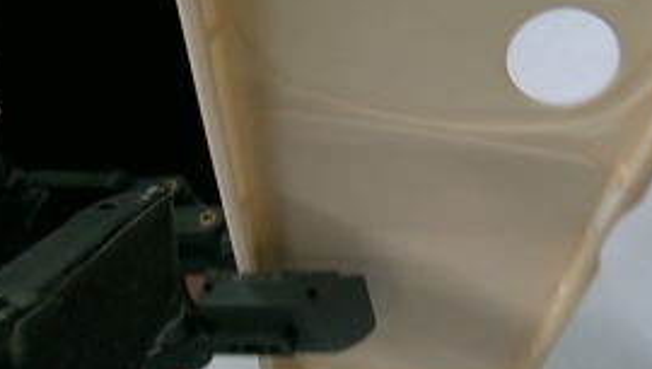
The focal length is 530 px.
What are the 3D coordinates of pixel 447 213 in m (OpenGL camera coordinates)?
(0.023, -0.005, -0.097)

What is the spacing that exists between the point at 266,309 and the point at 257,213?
20 mm

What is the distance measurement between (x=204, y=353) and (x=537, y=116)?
3.48 inches

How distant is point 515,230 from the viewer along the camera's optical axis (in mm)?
95

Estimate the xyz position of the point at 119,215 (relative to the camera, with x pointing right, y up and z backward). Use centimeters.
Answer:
(-3.4, -0.5, -9.1)

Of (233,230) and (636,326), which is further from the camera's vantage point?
(636,326)

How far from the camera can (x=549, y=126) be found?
0.078m

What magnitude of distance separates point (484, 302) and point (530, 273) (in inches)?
0.67

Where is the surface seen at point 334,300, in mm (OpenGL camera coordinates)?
(2, -23, -108)

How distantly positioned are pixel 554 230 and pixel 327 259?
1.96 inches

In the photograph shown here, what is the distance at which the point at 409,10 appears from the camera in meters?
0.073

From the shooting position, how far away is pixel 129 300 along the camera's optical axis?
87 mm

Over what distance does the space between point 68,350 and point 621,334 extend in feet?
0.606

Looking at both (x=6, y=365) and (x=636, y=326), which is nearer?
(x=6, y=365)

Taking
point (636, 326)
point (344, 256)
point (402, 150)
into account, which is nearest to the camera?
point (402, 150)

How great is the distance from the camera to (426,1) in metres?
0.071

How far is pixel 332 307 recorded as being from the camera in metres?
0.108

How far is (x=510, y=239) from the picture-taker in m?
0.097

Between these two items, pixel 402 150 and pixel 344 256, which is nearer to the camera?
pixel 402 150

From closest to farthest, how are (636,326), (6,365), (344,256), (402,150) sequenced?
(6,365), (402,150), (344,256), (636,326)

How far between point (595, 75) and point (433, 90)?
25.6 centimetres

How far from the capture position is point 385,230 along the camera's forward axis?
0.359 ft

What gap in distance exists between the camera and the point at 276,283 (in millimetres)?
111
